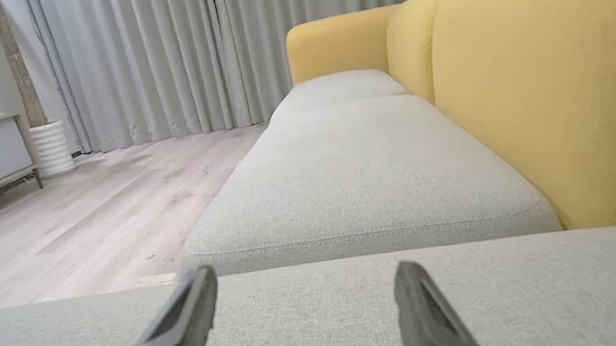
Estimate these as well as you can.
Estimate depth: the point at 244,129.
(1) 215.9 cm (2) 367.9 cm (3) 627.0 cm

2

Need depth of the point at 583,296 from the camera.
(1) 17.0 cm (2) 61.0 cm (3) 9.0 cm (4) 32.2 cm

4

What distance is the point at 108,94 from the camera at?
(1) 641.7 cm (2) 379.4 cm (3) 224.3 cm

2

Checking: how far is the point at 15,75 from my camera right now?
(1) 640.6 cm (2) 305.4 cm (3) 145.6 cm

2

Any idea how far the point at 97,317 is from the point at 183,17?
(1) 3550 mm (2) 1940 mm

1

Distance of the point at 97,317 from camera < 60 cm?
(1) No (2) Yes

2

